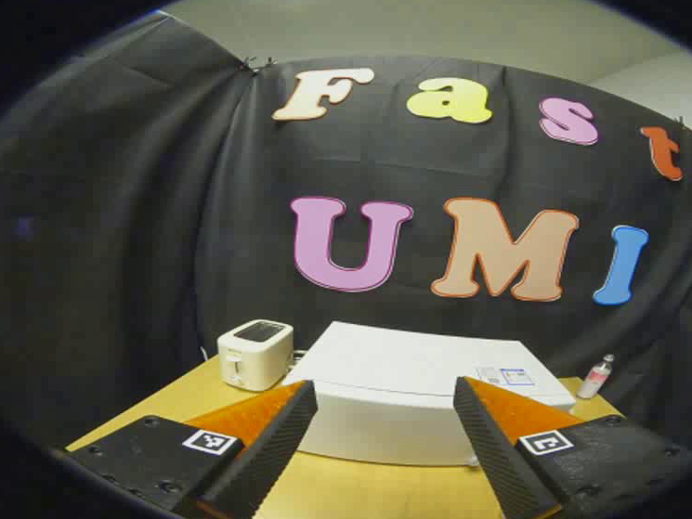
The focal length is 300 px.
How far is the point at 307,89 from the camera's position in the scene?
2.469ft

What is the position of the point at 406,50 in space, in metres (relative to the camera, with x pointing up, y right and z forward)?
(0.746, 0.160, 0.697)

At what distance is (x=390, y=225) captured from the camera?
73.2 centimetres

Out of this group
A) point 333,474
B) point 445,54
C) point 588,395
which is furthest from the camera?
point 445,54

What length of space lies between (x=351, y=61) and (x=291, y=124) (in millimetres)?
306

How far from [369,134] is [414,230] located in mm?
320

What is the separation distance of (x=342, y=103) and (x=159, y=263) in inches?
26.88

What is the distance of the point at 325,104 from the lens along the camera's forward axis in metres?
0.746

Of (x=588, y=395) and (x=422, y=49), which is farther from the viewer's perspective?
(x=422, y=49)

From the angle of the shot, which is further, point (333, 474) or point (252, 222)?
point (252, 222)

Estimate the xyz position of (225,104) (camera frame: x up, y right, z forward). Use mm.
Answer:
(547, -392, 758)

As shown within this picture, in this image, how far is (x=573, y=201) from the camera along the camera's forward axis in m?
0.594

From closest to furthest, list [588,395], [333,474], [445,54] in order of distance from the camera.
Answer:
1. [333,474]
2. [588,395]
3. [445,54]

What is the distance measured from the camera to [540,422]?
0.074 meters

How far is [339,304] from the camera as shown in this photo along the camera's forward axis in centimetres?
76.6

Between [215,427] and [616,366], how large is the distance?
939mm

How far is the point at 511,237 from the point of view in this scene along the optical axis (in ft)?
2.186

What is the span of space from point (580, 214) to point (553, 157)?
19.2cm

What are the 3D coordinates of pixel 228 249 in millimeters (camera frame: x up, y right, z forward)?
(35, -336, 803)

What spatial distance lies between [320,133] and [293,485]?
88.1 cm

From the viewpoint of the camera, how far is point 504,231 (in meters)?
0.669

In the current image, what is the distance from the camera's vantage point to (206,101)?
683mm

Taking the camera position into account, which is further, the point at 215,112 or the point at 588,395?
the point at 215,112
